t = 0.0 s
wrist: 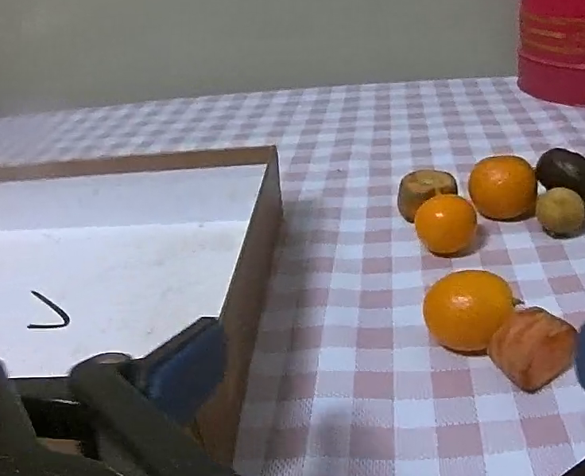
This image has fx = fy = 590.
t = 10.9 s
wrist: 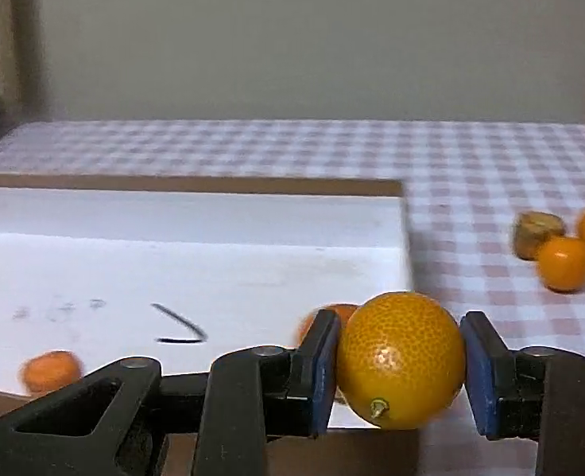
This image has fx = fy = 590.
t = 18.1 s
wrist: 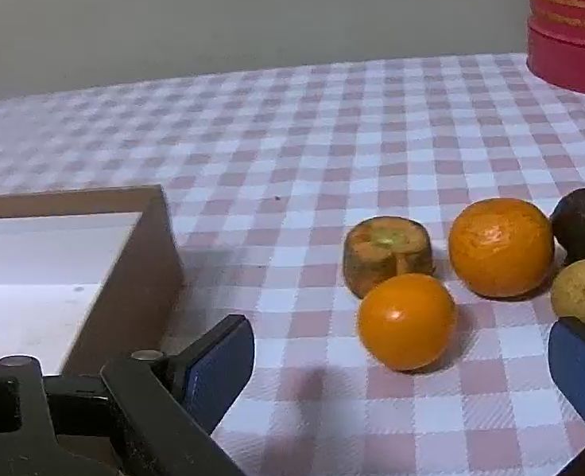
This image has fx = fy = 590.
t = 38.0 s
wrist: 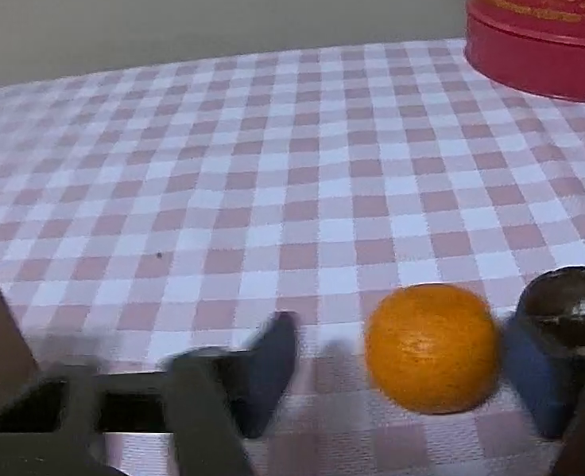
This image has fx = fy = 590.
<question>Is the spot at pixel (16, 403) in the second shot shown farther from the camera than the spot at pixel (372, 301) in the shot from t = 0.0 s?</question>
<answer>no</answer>
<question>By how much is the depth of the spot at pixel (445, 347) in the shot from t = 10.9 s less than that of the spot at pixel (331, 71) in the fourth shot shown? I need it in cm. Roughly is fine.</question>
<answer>24</answer>
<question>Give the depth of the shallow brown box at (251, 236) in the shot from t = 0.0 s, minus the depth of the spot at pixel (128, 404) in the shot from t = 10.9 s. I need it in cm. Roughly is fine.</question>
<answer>16</answer>
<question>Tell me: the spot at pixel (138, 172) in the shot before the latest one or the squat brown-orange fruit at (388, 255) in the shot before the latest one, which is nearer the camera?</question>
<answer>squat brown-orange fruit at (388, 255) in the shot before the latest one</answer>
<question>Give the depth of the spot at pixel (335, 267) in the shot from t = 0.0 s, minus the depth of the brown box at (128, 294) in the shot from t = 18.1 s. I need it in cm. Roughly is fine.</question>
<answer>11</answer>
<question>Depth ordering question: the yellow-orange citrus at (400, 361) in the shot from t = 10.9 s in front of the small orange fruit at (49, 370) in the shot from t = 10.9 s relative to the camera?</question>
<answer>yes</answer>
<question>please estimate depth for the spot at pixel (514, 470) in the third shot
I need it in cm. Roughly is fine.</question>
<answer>15</answer>
